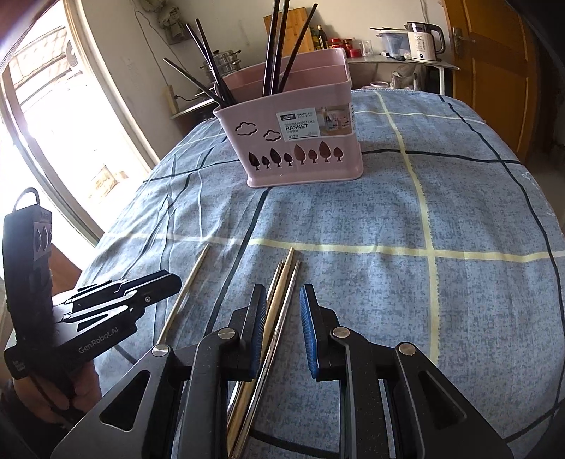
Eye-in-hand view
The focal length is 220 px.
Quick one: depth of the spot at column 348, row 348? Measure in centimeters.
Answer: 6.8 centimeters.
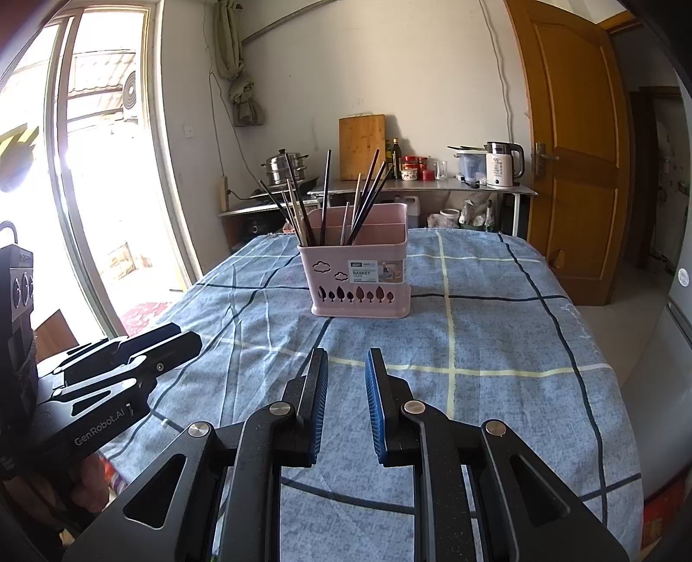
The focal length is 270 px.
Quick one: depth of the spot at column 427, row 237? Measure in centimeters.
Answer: 61.1 centimeters.
